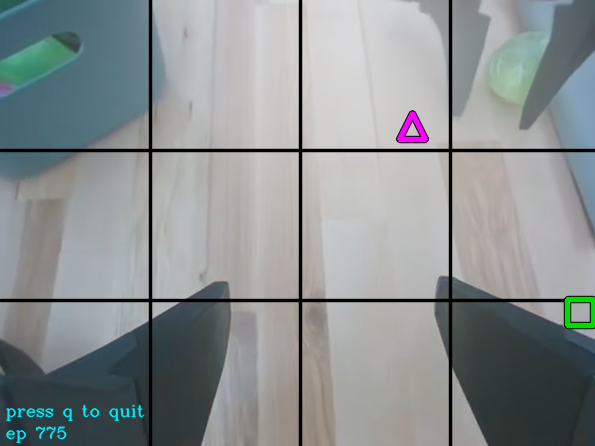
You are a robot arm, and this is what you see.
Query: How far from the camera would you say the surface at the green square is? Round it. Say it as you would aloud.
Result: Twenty-five centimetres
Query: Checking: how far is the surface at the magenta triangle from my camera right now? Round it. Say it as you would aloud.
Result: Thirty centimetres
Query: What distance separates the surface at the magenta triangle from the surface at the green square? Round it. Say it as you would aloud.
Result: Sixteen centimetres
